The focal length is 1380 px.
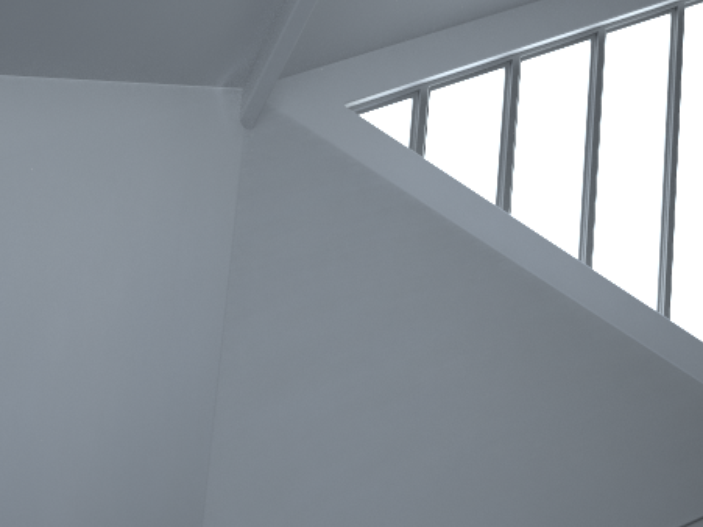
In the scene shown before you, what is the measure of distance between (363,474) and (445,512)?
112 cm

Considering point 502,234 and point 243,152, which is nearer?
point 243,152

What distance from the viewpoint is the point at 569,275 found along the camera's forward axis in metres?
17.0

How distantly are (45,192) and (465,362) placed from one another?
6.11 metres

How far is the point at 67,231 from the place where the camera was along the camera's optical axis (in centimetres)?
1219

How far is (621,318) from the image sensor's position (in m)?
17.3

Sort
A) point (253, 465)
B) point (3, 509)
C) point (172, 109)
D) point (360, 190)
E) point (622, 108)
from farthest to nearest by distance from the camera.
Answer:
point (622, 108)
point (360, 190)
point (253, 465)
point (172, 109)
point (3, 509)

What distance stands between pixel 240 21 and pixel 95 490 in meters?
4.91

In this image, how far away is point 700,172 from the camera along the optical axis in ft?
62.1

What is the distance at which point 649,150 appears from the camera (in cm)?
1859

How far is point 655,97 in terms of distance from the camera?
1877 centimetres

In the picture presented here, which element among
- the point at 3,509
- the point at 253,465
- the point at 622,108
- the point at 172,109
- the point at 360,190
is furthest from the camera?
the point at 622,108

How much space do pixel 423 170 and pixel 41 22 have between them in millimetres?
6026

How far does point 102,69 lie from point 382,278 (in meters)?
4.54

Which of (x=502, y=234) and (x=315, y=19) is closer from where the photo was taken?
(x=315, y=19)

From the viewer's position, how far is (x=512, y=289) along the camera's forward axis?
16605 mm

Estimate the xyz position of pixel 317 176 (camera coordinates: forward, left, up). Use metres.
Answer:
(15.68, 0.39, 0.98)

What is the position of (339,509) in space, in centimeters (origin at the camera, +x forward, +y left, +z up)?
(1521, 14, -271)

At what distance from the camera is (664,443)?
17.3 meters

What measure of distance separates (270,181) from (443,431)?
3495mm

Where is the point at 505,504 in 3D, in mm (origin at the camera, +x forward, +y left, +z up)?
(16140, -1807, -2821)

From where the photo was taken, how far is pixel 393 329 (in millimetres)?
15826

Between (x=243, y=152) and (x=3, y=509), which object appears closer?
(x=3, y=509)
